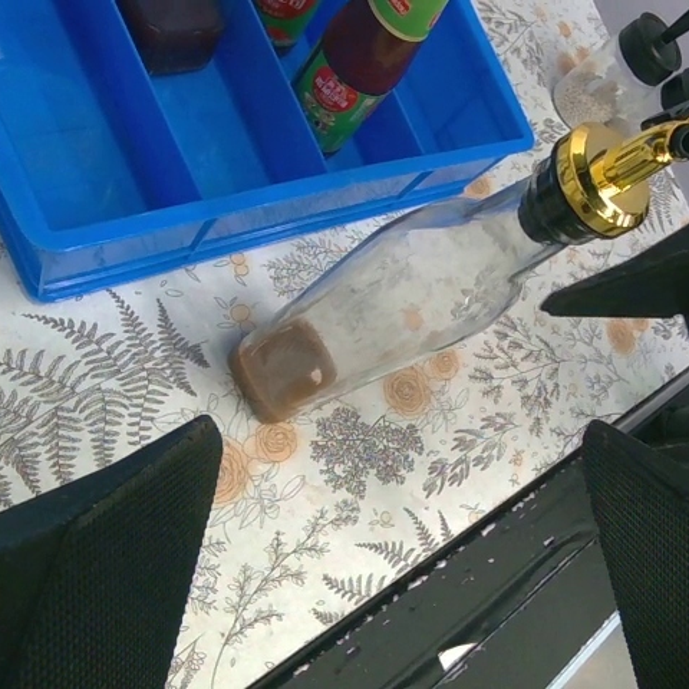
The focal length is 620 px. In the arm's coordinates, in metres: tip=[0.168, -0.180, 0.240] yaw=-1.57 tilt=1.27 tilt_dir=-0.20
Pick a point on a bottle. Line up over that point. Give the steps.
Bottle: at (365, 50)
Spot straight below the gripper: (178, 506)
Gap right in the image: about 0.046 m
Gap up in the image: about 0.245 m
Image right, in the arm's axes = (cos(yaw), sin(yaw)) = (cos(-1.57), sin(-1.57)) = (0.001, -1.000)
Image up, in the arm's axes = (-sin(yaw), cos(yaw)) = (1.000, 0.001)
Move = gap right * image right + gap up * image up = 0.046 * (0.001, -1.000) + 0.245 * (1.000, 0.001) = (0.245, -0.046) m
Goal = tip + move = (0.168, -0.180) + (0.245, -0.046) = (0.413, -0.226) m
Length of the move = sqrt(0.245^2 + (-0.046)^2) = 0.249 m
Lined up already (within 0.02 m)? 0.249 >= 0.02, so no
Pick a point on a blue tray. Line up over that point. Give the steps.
Blue tray: at (157, 172)
Spot straight below the gripper: (178, 506)
Gap right in the image: about -0.041 m
Gap up in the image: about 0.181 m
Image right, in the arm's axes = (cos(yaw), sin(yaw)) = (cos(-1.57), sin(-1.57)) = (0.001, -1.000)
Image up, in the arm's axes = (-sin(yaw), cos(yaw)) = (1.000, 0.001)
Move = gap right * image right + gap up * image up = -0.041 * (0.001, -1.000) + 0.181 * (1.000, 0.001) = (0.181, 0.041) m
Goal = tip + move = (0.168, -0.180) + (0.181, 0.041) = (0.349, -0.139) m
Length of the move = sqrt(0.181^2 + 0.041^2) = 0.186 m
Lined up already (within 0.02 m)? 0.186 >= 0.02, so no
